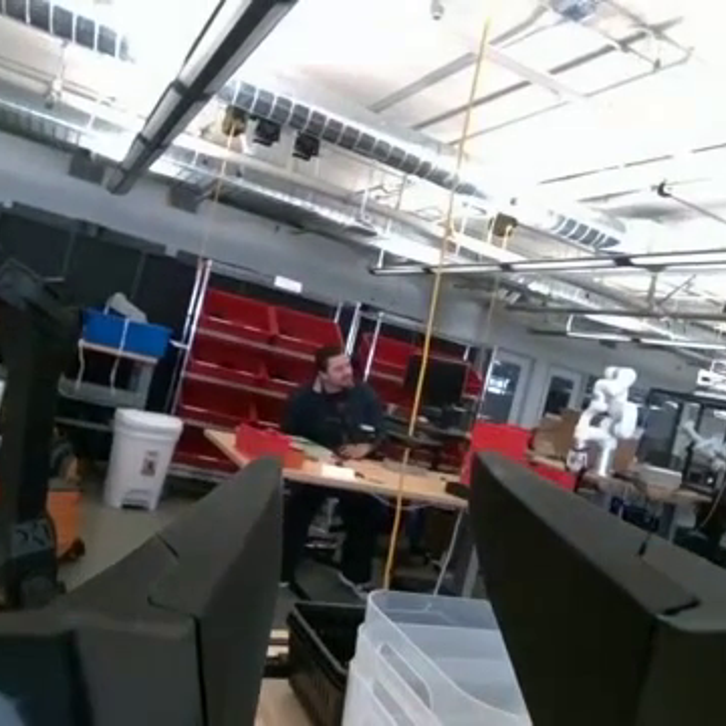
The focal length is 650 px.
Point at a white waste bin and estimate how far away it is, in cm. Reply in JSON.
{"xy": [150, 432], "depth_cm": 376.3}
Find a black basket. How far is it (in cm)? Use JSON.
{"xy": [323, 624], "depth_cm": 51.6}
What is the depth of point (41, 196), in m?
4.686
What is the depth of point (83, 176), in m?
4.773
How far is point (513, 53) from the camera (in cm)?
312.8
